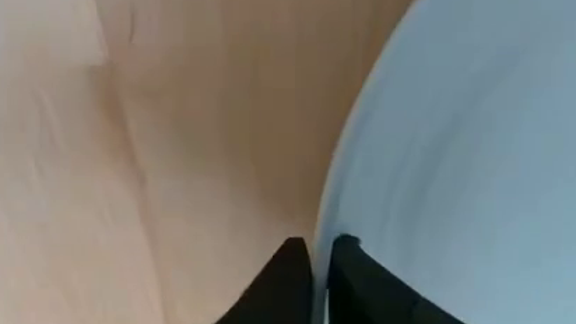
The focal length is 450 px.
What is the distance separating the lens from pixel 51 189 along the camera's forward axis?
0.360 ft

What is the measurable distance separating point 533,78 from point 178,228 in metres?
0.09

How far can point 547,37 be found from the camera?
0.331 ft

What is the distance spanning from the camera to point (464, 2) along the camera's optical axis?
96 mm

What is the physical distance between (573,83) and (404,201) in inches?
1.83

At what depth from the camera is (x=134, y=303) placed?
0.13m

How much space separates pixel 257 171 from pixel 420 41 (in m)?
0.05

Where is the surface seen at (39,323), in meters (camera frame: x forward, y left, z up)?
(0.126, 0.072, -0.047)

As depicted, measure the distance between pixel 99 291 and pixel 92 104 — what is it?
54mm

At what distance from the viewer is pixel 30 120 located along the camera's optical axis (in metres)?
0.10

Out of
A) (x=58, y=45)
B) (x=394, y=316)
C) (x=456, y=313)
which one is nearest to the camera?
(x=394, y=316)

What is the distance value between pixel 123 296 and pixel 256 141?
6.0 centimetres

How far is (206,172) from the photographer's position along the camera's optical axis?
112 mm

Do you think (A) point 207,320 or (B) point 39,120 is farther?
(A) point 207,320

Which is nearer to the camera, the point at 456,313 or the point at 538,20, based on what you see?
the point at 538,20

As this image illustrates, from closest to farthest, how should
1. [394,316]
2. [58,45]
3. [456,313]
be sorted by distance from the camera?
[394,316], [58,45], [456,313]

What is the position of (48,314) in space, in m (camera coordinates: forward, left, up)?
(0.125, 0.069, -0.044)

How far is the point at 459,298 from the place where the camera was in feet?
0.40

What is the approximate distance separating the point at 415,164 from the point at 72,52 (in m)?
0.08

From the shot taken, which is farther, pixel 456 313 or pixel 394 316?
pixel 456 313

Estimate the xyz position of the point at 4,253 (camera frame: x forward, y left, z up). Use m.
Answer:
(0.116, 0.075, -0.024)

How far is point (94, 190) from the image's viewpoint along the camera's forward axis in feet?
0.36

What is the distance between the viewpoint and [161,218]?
11.6cm
